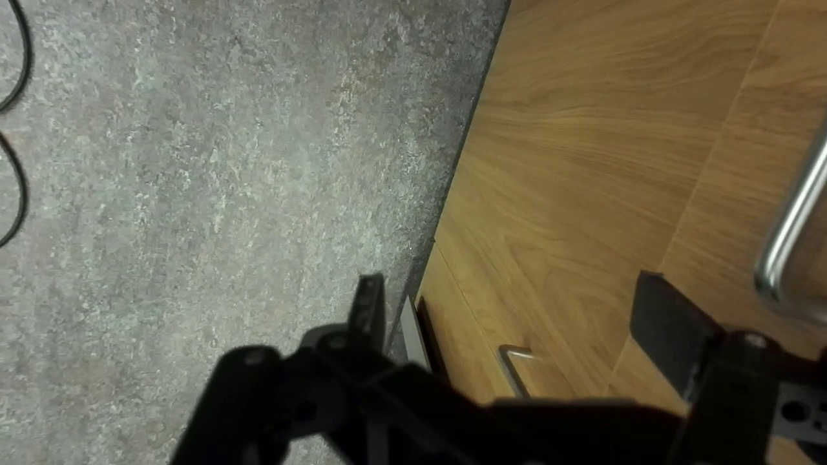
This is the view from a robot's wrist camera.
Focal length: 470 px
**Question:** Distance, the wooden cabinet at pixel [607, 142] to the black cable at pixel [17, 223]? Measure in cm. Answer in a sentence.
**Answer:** I get 97.9 cm.

